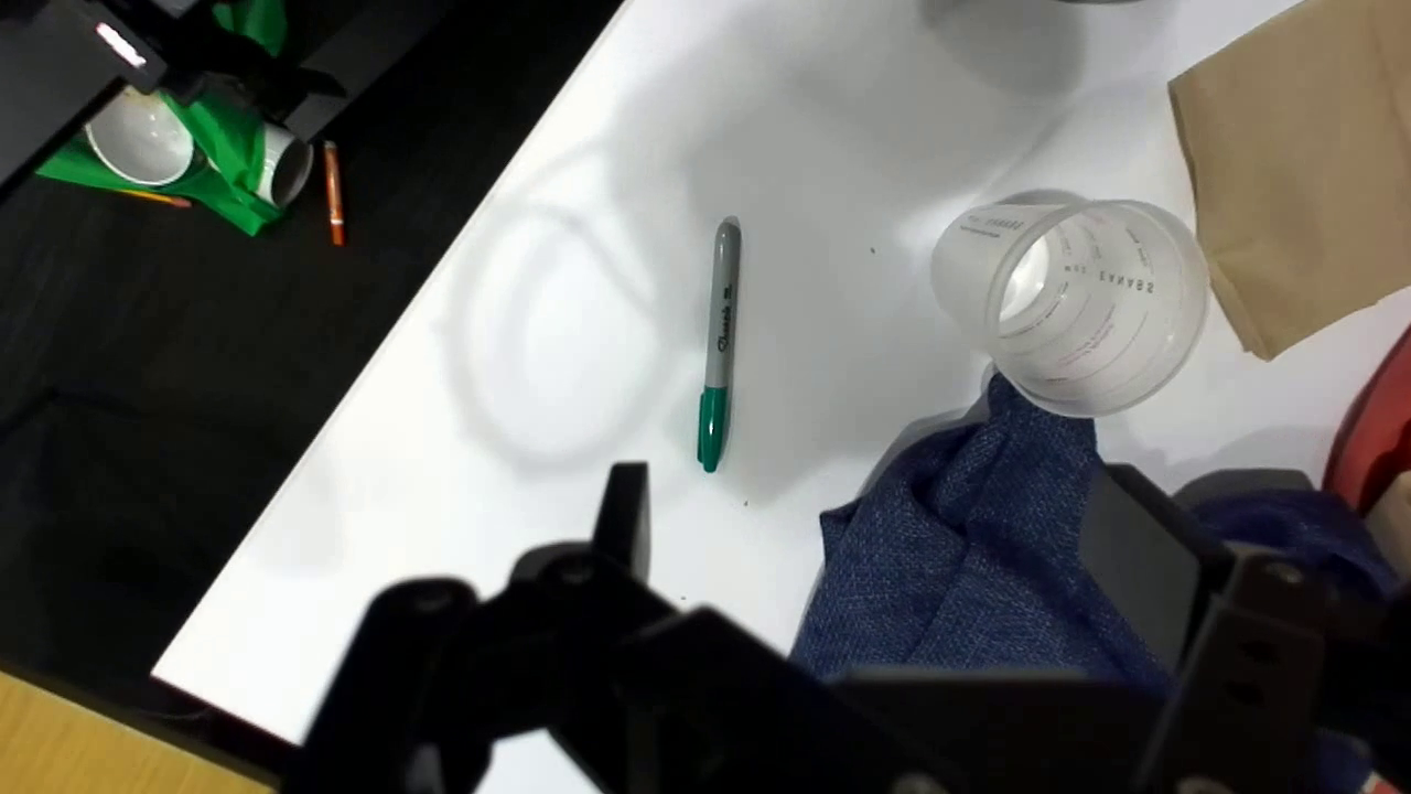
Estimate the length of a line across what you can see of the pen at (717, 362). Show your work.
Real size ≈ 13.7 cm
Edges: (709, 471), (729, 217)
Apparent size = √((729 - 709)² + (471 - 217)²) = 255 px
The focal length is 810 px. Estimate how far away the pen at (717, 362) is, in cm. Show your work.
Distance = focal length · real size / apparent size = 810 · 13.7 / 255 = 43.5 cm
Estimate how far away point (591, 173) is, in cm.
40.0
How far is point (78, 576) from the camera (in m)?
1.21
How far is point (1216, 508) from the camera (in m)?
0.47
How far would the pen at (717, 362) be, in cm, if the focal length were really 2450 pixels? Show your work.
Distance = focal length · real size / apparent size = 2450 · 13.7 / 255 = 131.6 cm
